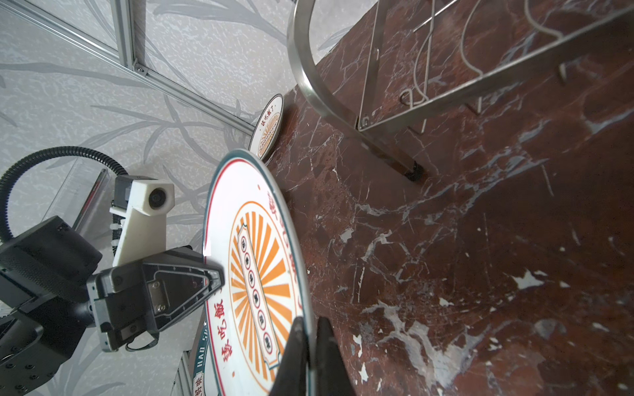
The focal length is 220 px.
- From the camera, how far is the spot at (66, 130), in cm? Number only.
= 58.6
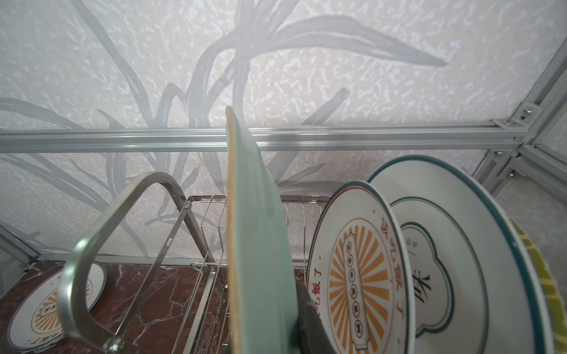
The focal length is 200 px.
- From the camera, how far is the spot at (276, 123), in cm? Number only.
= 35.1
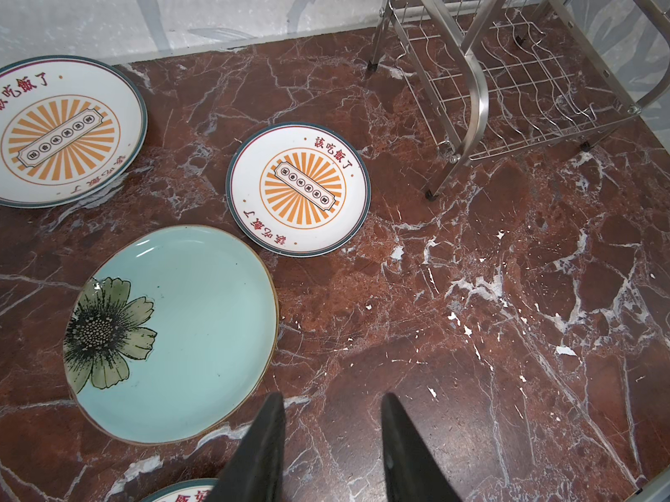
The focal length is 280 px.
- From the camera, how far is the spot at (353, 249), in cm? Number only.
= 36.1
